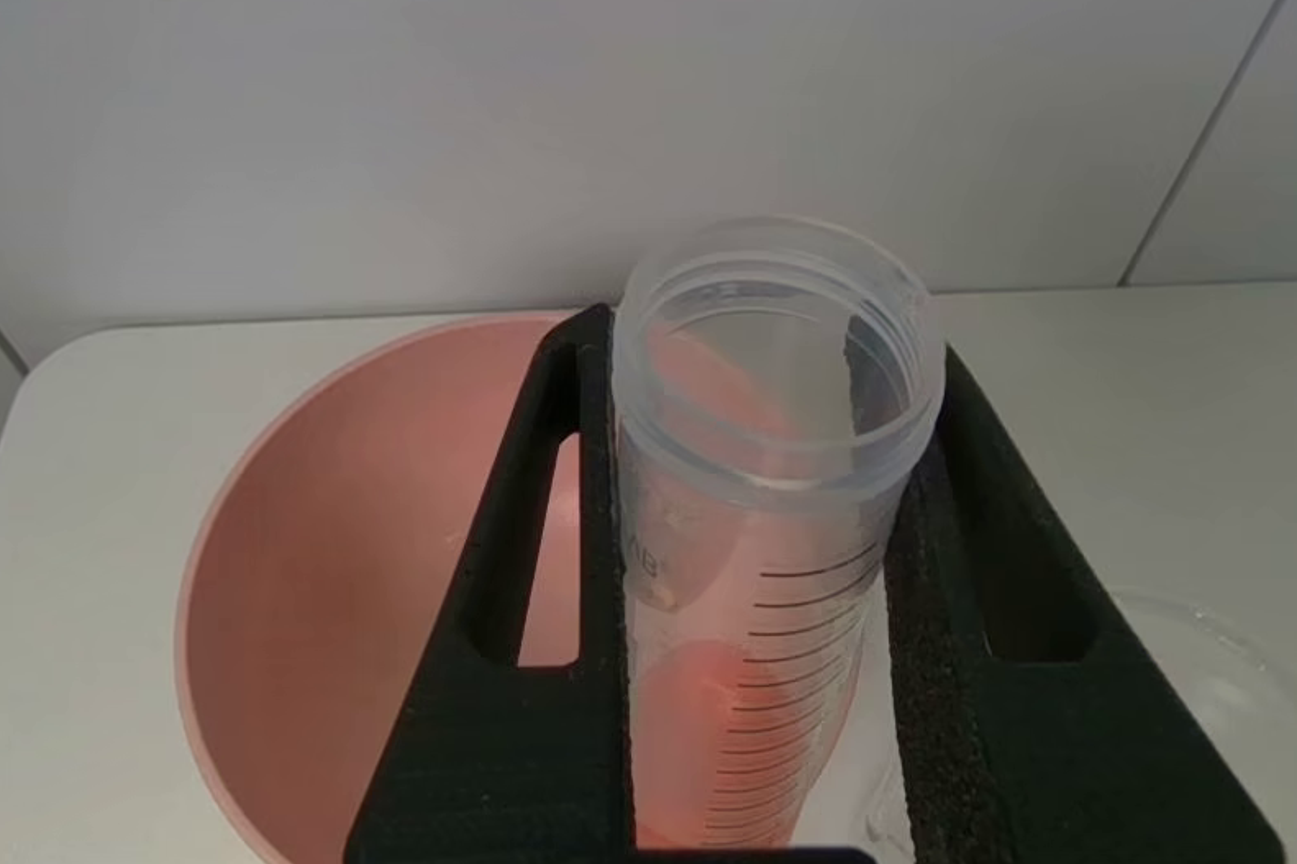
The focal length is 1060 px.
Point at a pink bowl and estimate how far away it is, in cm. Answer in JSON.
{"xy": [340, 518], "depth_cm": 27.7}
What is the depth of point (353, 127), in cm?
30.3
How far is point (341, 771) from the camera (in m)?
0.252
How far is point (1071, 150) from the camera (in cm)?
33.3
